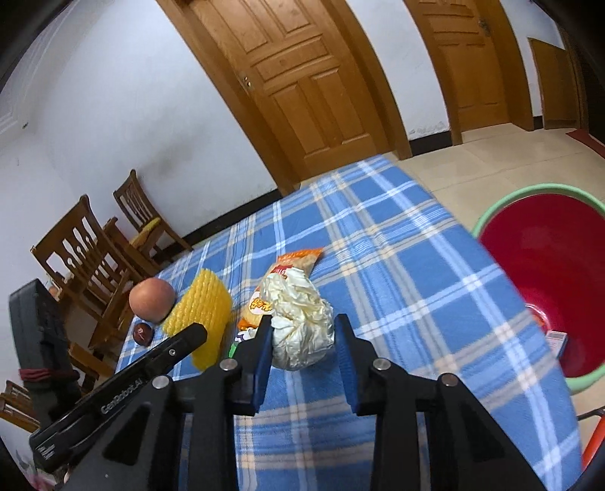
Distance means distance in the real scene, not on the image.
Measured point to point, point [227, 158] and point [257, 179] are 272 mm apart.
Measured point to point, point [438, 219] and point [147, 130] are 1893 mm apart.
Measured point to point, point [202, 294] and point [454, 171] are 1450 mm apart.
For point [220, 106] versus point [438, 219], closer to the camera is point [438, 219].
